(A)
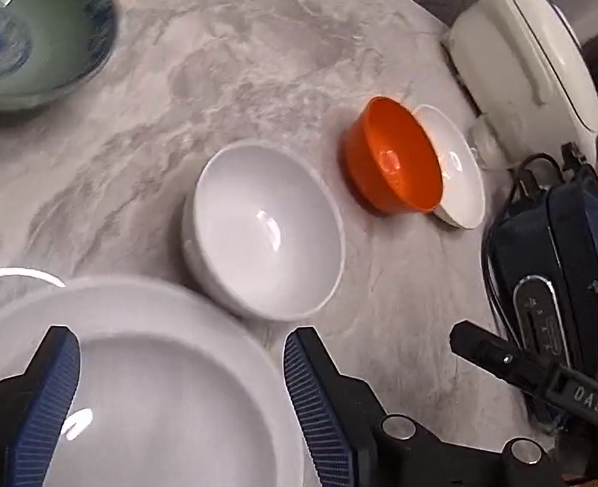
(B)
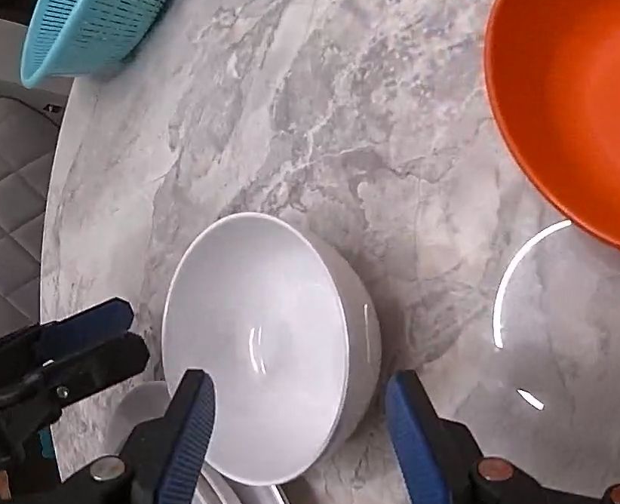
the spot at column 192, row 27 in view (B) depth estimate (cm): 33.9
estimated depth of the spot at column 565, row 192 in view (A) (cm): 49.8
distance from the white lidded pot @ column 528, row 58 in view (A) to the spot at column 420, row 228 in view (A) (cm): 32.1
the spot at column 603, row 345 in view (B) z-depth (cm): 13.8
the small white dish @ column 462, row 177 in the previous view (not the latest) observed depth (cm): 58.8
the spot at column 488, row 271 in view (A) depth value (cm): 55.3
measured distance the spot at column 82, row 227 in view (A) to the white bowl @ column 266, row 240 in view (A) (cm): 13.7
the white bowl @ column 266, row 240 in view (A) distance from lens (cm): 33.9
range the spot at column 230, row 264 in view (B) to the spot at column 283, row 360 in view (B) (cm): 5.3
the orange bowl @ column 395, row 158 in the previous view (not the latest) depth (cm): 44.4
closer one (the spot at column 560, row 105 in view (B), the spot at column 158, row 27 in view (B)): spot at column 560, row 105 in view (B)
